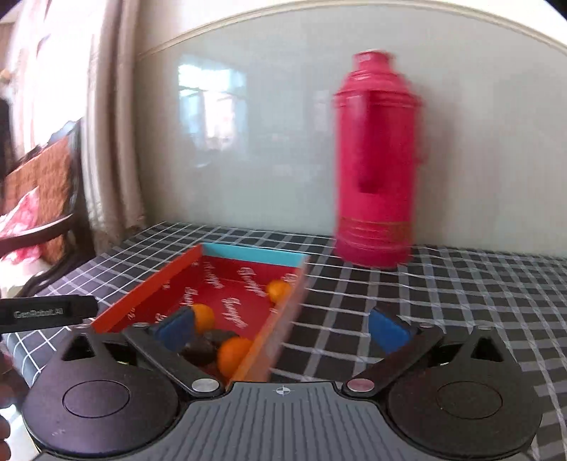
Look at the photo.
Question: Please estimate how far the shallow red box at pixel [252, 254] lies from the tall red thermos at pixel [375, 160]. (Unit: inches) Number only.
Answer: 8.7

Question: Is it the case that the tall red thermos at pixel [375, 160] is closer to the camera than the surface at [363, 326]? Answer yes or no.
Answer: no

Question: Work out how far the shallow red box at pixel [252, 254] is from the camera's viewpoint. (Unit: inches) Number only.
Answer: 14.5

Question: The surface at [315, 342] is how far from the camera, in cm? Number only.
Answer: 26.9

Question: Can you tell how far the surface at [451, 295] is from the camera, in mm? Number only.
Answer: 322

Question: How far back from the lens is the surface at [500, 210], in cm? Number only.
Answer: 42.2

